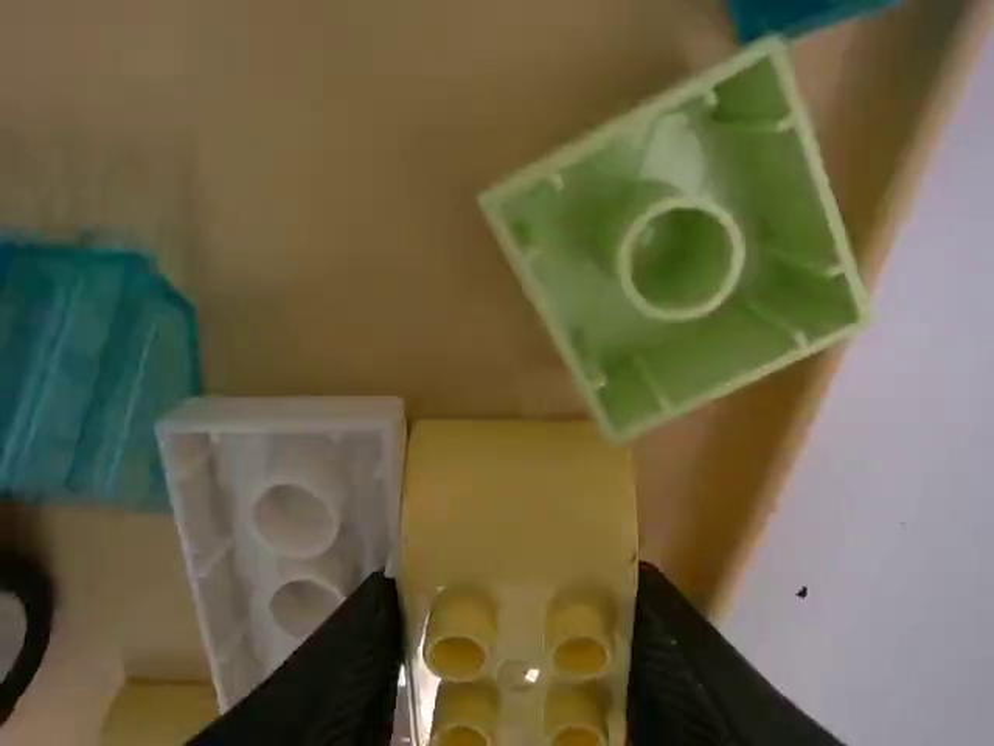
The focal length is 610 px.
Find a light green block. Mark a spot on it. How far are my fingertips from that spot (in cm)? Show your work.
Where the fingertips would meet: at (513, 599), depth: about 9.5 cm
Light green block: at (674, 244), depth: about 7.0 cm
Forward = object depth - fingertip depth = 7.0 - 9.5 = -2.5 cm
Right of the fingertips: about 1.8 cm
Down from the fingertips: about -5.0 cm
Straight-line distance = sqrt(forward^2 + right^2 + down^2) = sqrt((-2.5)^2 + 1.8^2 + (-5.0)^2) = 5.9 cm
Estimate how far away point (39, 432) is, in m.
0.076
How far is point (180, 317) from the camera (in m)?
0.085
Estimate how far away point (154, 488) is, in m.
0.089
